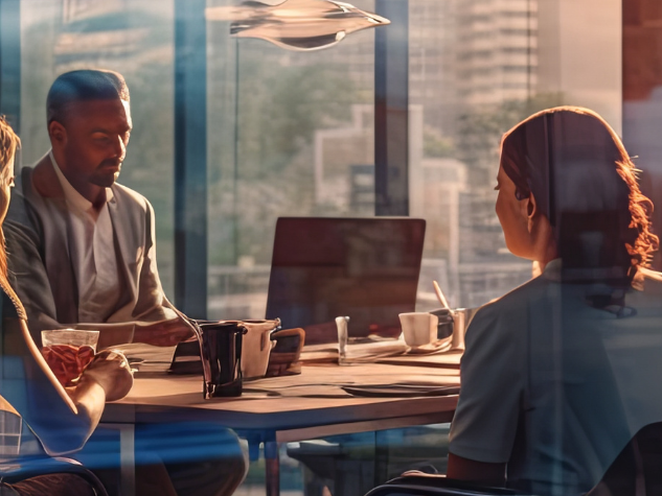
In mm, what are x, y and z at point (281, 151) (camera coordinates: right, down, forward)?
(-85, -165, 2510)

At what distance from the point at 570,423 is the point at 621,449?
12cm

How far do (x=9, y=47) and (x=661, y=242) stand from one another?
122cm

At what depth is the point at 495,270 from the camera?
2277 mm

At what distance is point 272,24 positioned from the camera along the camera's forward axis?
252cm

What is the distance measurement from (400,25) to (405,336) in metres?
0.55

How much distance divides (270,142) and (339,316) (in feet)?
1.24

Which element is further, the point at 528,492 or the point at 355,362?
the point at 355,362

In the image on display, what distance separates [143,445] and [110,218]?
42 centimetres

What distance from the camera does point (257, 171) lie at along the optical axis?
2522 millimetres

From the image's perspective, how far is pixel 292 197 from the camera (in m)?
2.48

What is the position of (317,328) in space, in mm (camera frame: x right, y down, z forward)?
(-26, 147, 2671)

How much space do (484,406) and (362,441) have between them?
0.26 m

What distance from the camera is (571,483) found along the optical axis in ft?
7.05

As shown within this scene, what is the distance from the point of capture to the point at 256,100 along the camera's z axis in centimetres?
253

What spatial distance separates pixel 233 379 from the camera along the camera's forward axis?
2.53 metres

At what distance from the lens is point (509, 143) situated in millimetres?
2313

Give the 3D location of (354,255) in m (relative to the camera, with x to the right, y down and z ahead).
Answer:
(0.04, 0.01, 2.44)

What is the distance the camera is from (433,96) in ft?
7.71

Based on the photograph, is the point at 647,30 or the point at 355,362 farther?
the point at 355,362

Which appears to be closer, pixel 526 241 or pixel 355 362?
pixel 526 241
